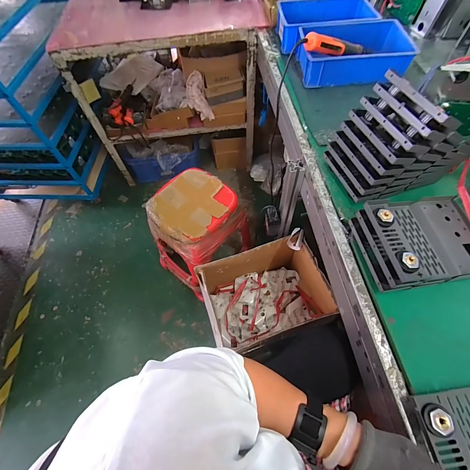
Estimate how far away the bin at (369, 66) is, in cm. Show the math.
Edges: (297, 59), (417, 48)
Real span: about 36.3 cm
Span in pixels = sqrt((417 - 297)^2 + (59 - 48)^2) = 121 px
Focal length: about 250 px
Distance = focal length * real span / span in pixels = 250 * 36.3 / 121 = 75.0 cm
